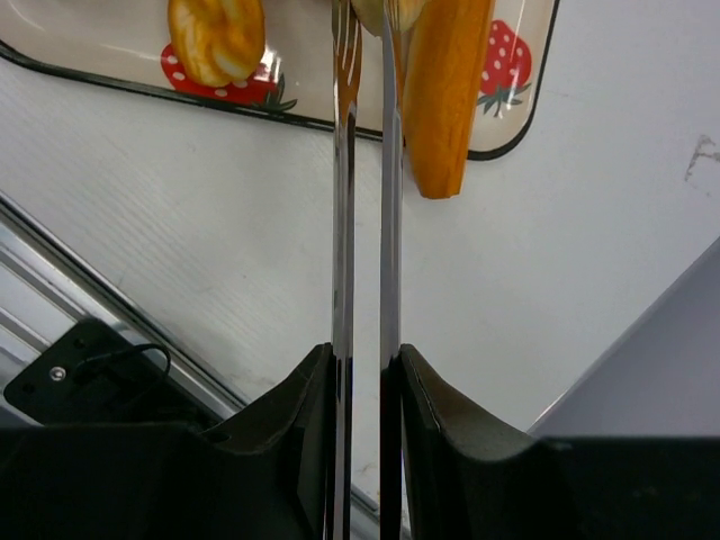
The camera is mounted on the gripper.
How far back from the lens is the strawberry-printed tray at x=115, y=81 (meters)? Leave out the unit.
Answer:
0.247
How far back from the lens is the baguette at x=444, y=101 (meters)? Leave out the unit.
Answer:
0.260
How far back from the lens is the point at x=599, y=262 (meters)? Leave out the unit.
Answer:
0.407
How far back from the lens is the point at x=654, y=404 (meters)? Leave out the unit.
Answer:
0.410
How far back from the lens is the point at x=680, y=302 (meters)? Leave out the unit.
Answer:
0.459
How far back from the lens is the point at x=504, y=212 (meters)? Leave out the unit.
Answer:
0.362
